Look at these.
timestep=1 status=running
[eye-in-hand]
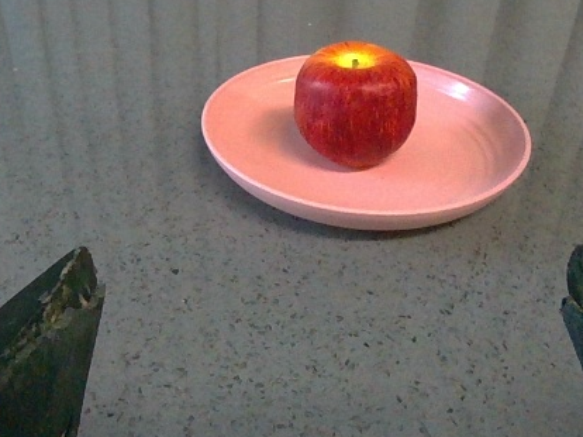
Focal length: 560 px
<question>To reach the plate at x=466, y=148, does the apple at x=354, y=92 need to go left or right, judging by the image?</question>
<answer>right</answer>
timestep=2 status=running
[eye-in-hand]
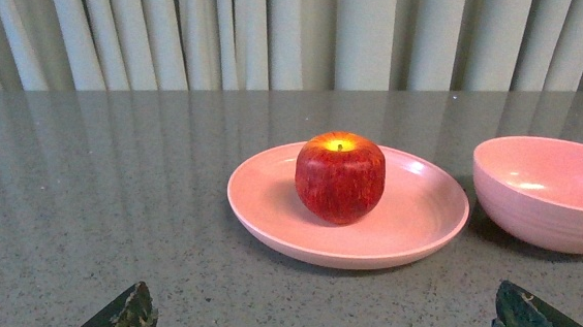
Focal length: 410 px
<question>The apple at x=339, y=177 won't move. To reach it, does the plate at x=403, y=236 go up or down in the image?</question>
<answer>up</answer>
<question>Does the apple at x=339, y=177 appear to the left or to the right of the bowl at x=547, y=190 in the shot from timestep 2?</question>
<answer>left</answer>
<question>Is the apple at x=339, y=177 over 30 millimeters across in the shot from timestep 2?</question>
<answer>yes</answer>
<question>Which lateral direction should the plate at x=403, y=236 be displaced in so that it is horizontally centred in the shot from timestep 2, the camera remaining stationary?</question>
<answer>left</answer>
